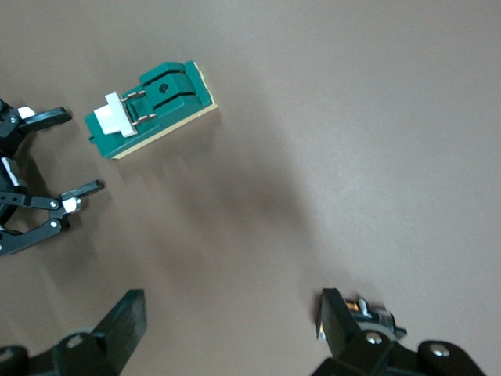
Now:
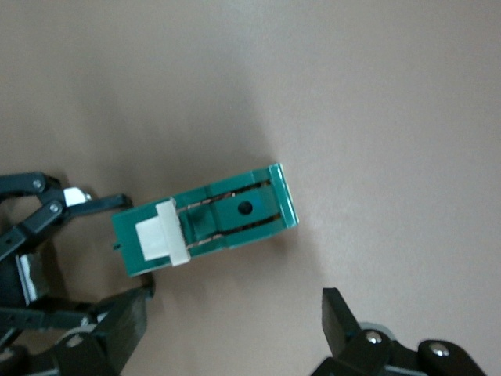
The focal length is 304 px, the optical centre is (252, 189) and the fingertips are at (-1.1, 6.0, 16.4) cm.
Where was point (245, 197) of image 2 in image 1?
[162, 81]
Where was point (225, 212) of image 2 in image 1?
[151, 94]
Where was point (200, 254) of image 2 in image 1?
[145, 131]
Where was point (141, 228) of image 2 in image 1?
[98, 113]
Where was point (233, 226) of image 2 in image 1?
[157, 102]
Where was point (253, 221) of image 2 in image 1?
[170, 96]
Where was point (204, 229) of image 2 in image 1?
[145, 113]
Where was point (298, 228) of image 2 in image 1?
[220, 112]
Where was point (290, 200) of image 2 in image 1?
[204, 86]
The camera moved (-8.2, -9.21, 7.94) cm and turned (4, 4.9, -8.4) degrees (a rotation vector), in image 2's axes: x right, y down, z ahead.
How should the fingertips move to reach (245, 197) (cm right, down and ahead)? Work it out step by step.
In image 1: (162, 81)
Lens distortion: small
Without the rotation = (162, 81) rotated by (-4, -4.9, 8.4) degrees = (151, 88)
Disparity in y = 88 - 197 = -109 px
Pixels from centre = 88 - 189 = -101 px
Depth = (focal length * move down - pixels from centre * move ahead) / disparity = (304 * (-9.21) - (-101) * 7.94) / (-109) = (-2799.84 - (-801.94)) / (-109) = -1997.9 / (-109) = 18.3 cm
Right of the camera = (x - centre x) * depth / focal length = (245 - 252) * 18.3 / 304 = -0.4 cm
Down from the camera = (y - centre y) * depth / focal length = (197 - 189) * 18.3 / 304 = 0.5 cm
Offset = (right, down, depth) - fingertips = (-0.4, 0.5, 18.3) - (-1.1, 6.0, 16.4) = (0.7, -5.5, 1.9) cm
Between the fingers? no
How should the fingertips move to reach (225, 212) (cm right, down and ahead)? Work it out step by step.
In image 1: (151, 94)
Lens distortion: small
Without the rotation = (151, 94) rotated by (-4, -4.9, 8.4) degrees = (138, 99)
Disparity in y = 99 - 212 = -113 px
Pixels from centre = 99 - 189 = -90 px
Depth = (focal length * move down - pixels from centre * move ahead) / disparity = (304 * (-9.21) - (-90) * 7.94) / (-113) = (-2799.84 - (-714.6)) / (-113) = -2085.24 / (-113) = 18.5 cm
Right of the camera = (x - centre x) * depth / focal length = (225 - 252) * 18.5 / 304 = -1.6 cm
Down from the camera = (y - centre y) * depth / focal length = (212 - 189) * 18.5 / 304 = 1.4 cm
Offset = (right, down, depth) - fingertips = (-1.6, 1.4, 18.5) - (-1.1, 6.0, 16.4) = (-0.5, -4.6, 2.1) cm
Between the fingers? no
